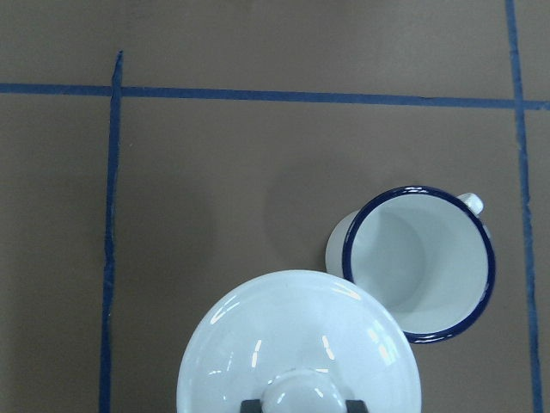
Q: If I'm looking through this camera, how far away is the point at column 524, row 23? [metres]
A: 0.412 m.
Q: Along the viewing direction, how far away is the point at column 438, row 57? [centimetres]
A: 40.1 cm.
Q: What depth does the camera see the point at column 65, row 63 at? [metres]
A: 0.375 m.
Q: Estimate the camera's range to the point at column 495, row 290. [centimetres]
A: 38.2 cm.
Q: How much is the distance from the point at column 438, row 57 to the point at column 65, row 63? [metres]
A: 0.363 m.
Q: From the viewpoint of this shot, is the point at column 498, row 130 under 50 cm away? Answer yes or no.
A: Yes.
